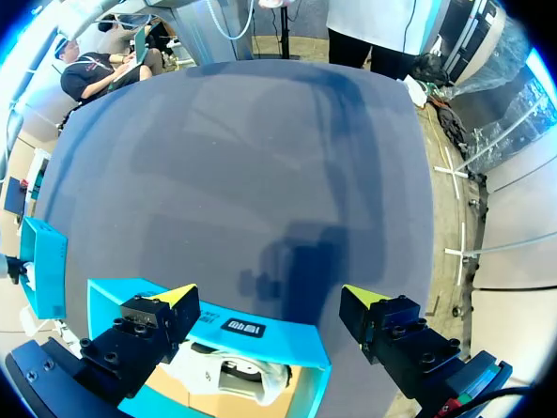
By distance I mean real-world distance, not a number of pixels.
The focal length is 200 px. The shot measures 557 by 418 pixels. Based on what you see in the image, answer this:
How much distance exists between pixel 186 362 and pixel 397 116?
0.66m

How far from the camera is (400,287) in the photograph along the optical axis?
0.978 ft

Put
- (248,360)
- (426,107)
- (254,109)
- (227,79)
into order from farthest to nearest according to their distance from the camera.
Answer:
(426,107), (227,79), (254,109), (248,360)

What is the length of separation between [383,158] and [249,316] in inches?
15.62

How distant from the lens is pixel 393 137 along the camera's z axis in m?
0.38

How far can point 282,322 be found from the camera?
0.29 metres

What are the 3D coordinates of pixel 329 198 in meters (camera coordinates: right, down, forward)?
(0.091, -0.019, 0.350)

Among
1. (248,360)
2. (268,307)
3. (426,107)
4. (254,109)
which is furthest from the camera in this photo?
(426,107)

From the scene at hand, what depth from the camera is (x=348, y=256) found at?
0.32 meters

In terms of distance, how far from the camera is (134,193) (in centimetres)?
38.2

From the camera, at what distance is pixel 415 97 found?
1282 mm

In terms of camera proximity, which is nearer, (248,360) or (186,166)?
(248,360)

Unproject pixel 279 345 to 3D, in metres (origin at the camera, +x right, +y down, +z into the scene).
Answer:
(0.003, 0.163, 0.198)

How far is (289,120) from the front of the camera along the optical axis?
40.0 centimetres

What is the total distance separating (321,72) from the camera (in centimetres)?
44.2

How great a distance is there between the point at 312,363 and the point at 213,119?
48.9 centimetres

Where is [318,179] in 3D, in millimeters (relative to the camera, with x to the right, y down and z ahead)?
(75, -54, 360)

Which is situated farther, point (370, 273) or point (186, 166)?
point (186, 166)

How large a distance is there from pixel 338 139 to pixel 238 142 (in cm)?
20.9

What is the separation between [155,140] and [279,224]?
15.11 inches

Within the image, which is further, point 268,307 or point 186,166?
point 186,166

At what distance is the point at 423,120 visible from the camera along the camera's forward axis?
126.2 cm

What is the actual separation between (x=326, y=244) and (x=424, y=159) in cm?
31.5
